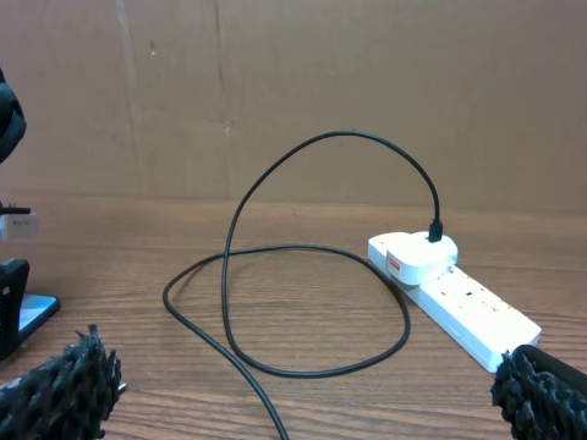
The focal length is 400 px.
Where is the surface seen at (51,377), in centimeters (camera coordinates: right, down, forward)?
(-4.5, 2.9, 7.6)

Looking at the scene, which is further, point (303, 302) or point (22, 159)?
point (22, 159)

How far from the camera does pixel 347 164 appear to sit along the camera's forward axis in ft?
1.99

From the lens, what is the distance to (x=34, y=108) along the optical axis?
24.89 inches

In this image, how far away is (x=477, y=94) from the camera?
0.54 metres

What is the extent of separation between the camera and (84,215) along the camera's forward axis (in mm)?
605

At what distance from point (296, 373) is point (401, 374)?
8.5 cm

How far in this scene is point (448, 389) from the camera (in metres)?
0.30

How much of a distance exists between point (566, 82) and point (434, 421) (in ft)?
1.61

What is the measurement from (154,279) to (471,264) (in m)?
0.37

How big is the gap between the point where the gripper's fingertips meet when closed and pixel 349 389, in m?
0.24

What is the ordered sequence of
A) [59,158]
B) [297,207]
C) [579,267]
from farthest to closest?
[59,158] > [297,207] > [579,267]

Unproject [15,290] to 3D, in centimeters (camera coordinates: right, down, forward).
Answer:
(-22.2, 5.6, 32.9)

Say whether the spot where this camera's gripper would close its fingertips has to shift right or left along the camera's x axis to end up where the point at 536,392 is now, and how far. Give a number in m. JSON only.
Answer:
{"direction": "right", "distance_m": 0.047}

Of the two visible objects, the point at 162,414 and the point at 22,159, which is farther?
the point at 22,159

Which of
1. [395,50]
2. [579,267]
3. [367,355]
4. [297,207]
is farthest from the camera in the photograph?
[297,207]

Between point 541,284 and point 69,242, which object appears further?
point 69,242

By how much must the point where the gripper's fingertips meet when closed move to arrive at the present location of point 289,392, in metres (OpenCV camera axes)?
(-0.008, 0.099, 0.211)

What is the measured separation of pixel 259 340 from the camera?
14.11 inches

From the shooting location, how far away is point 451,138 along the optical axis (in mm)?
567

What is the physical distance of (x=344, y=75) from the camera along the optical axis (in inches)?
21.72

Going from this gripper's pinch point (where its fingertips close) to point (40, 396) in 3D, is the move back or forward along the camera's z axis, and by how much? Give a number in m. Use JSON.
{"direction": "back", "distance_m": 0.023}

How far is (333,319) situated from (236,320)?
9.3 cm

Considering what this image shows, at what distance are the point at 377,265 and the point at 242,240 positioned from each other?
0.18m

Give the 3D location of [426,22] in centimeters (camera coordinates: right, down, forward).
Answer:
(17.6, -26.1, 51.0)

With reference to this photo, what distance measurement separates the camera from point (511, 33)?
50.0 cm

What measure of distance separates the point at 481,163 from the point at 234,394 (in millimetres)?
477
